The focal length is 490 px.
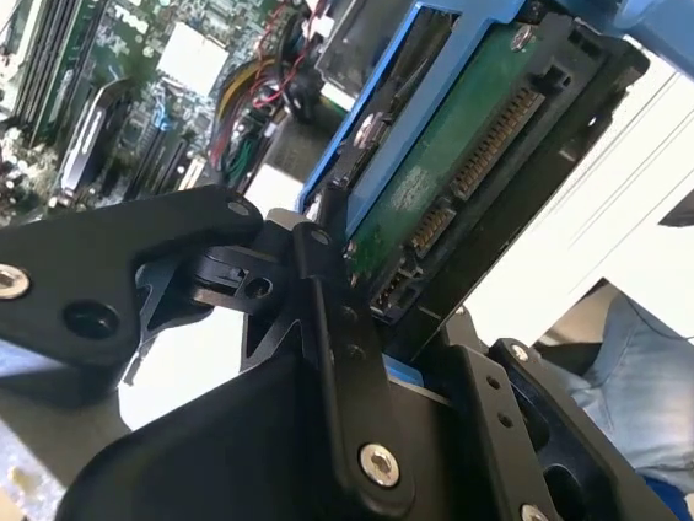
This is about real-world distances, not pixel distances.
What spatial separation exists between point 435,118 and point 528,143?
1.20 inches

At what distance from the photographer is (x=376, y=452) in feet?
0.226

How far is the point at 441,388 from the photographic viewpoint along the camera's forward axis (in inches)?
4.18

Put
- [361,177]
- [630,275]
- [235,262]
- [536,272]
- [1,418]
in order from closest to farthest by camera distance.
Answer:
[1,418]
[235,262]
[361,177]
[536,272]
[630,275]

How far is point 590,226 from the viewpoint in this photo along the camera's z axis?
1.664ft

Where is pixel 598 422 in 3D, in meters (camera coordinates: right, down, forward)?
(0.478, 0.306, 0.922)

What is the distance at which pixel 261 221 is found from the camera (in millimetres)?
113

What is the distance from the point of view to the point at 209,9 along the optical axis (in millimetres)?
384

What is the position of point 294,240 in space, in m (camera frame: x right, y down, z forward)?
(-0.012, -0.005, 0.113)

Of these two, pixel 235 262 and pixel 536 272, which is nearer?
pixel 235 262

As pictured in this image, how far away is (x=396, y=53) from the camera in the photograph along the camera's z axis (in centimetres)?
17.2

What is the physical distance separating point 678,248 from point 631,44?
62.6cm

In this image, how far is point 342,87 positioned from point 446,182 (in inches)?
7.61

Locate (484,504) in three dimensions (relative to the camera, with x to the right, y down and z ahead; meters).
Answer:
(0.021, 0.037, 0.075)

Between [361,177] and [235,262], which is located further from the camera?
[361,177]

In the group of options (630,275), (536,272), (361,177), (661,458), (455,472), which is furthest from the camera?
(661,458)

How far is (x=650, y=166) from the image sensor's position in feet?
1.556

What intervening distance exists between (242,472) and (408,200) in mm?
71

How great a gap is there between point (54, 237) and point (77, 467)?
0.036 metres

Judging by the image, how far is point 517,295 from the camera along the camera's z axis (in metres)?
0.551

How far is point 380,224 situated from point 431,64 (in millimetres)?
51

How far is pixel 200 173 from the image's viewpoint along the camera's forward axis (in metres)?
0.447

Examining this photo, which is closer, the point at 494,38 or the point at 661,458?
the point at 494,38
